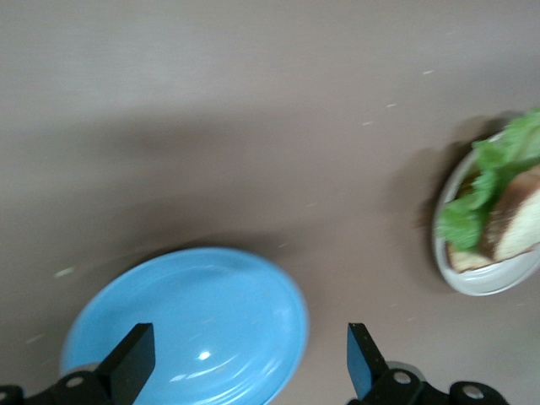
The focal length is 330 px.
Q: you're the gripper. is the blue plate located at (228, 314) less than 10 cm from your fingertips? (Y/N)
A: N
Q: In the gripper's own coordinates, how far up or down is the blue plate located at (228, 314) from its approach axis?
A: down: 5.0 cm
